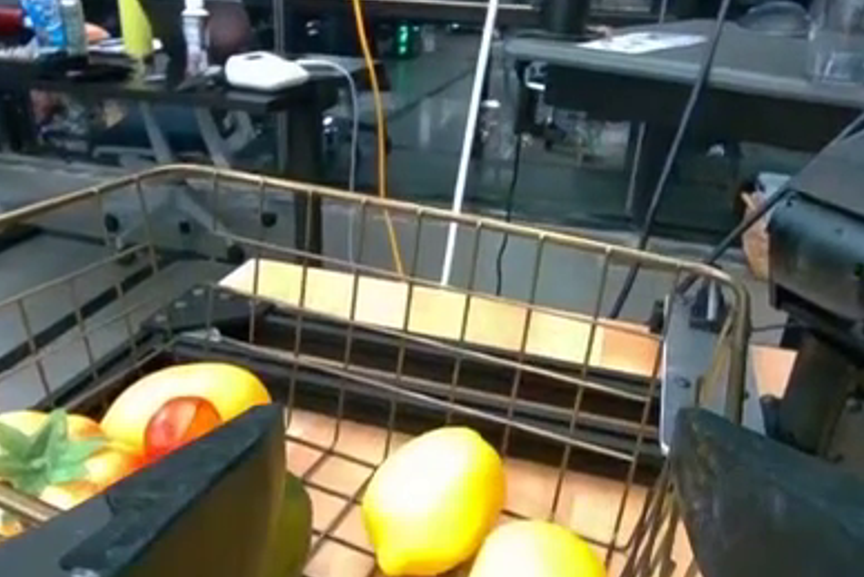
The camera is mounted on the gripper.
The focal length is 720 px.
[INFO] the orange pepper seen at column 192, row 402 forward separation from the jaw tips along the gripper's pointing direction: 16 cm
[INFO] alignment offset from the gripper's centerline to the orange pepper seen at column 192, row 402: left 10 cm, down 8 cm
